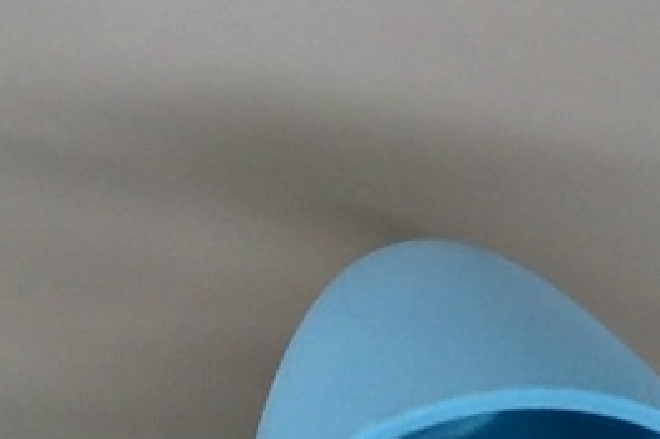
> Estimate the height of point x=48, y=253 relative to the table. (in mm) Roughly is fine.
0
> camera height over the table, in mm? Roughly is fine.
300
